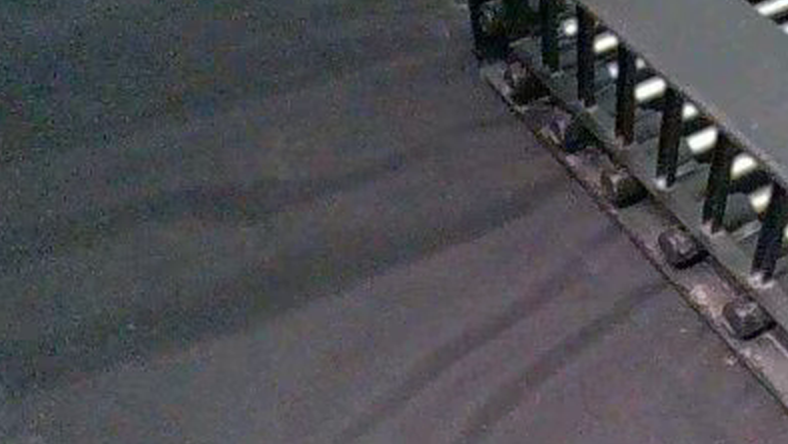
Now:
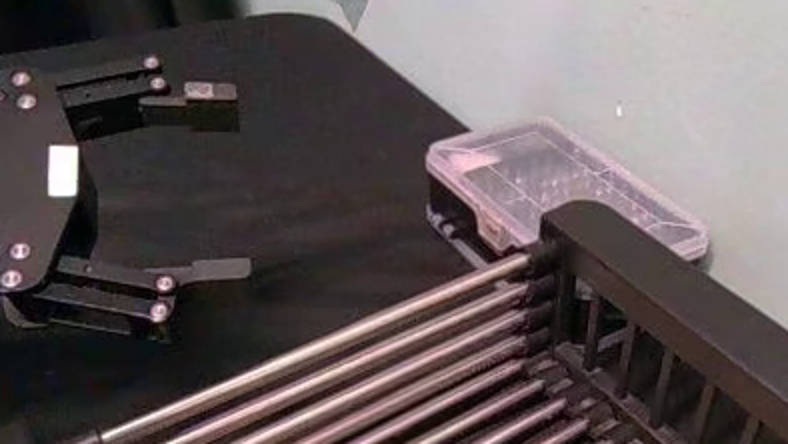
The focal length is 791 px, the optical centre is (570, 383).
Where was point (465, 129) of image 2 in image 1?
out of view
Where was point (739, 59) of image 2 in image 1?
out of view
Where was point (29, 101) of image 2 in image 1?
out of view
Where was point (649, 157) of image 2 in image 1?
out of view
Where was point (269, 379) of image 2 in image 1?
out of view
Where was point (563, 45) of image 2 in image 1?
out of view
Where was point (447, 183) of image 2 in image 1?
out of view
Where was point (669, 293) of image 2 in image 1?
out of view
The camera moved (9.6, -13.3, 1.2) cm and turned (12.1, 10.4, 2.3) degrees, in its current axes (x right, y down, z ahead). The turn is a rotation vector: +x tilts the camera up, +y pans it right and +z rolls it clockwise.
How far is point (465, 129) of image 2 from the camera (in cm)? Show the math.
Match in image 1: out of view, so can't triangulate
Depth: about 57.6 cm
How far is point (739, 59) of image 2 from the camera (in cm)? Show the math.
Match in image 1: out of view, so can't triangulate
Depth: about 36.6 cm
